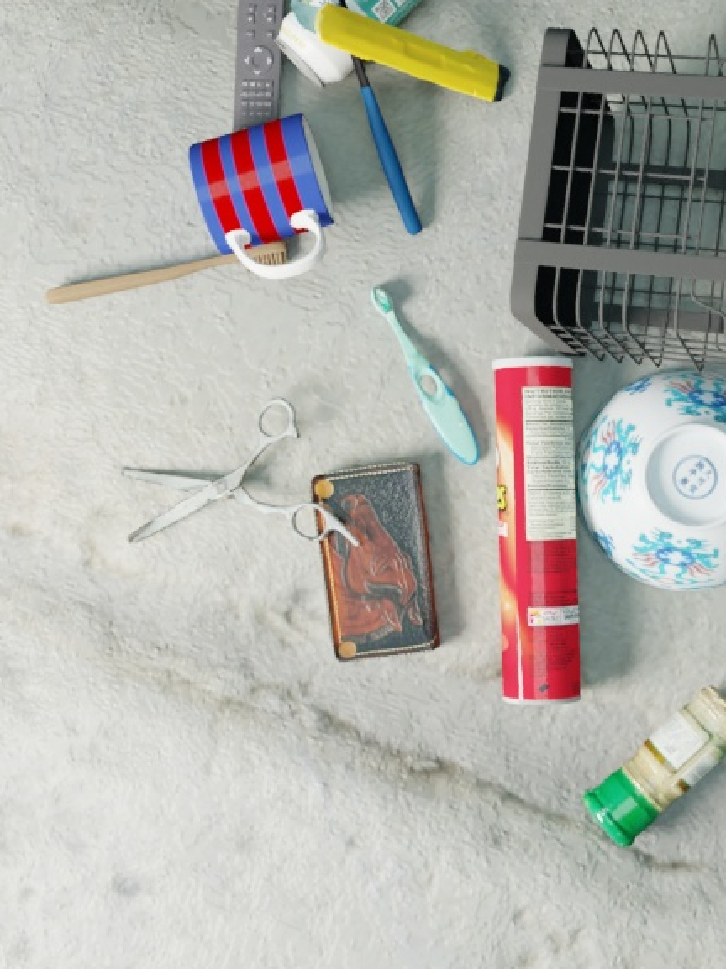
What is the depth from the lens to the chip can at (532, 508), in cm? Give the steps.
Edge pixels: (532, 355), (543, 703)
Physical size across the line of sight ≈ 22.1 cm
Size in the image = sqrt((543 - 532)^2 + (703 - 355)^2) = 348 px
Focal length ≈ 1540 px
Depth = focal length * physical size / size in the image = 1540 * 22.1 / 348 = 97.8 cm
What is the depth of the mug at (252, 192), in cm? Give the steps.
Edge pixels: (199, 207), (323, 170)
Physical size across the line of sight ≈ 8.3 cm
Size in the image = sqrt((323 - 199)^2 + (207 - 170)^2) = 129 px
Depth = focal length * physical size / size in the image = 1540 * 8.3 / 129 = 99.1 cm
